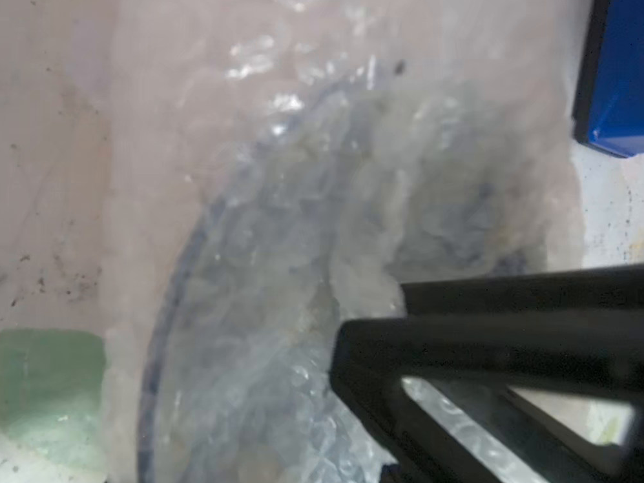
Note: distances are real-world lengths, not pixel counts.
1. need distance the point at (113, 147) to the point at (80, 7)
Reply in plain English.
approx 1 inch
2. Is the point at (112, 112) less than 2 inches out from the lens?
no
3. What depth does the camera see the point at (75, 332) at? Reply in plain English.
Around 4 inches.
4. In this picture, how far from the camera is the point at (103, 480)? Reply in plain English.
Its depth is about 4 inches.
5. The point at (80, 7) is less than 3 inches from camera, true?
no
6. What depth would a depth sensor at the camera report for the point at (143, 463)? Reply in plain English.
About 4 inches from the camera.
